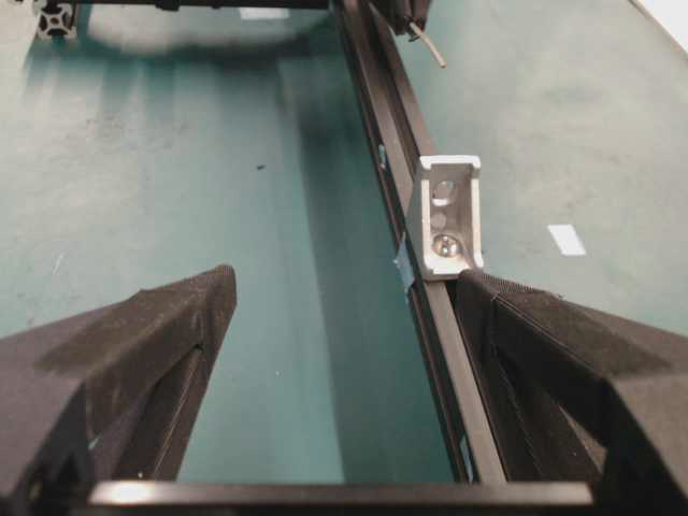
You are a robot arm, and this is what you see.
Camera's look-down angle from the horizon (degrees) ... 45
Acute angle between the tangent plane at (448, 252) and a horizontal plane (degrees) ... 10
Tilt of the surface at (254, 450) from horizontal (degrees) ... 0
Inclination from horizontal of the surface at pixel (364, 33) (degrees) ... 3
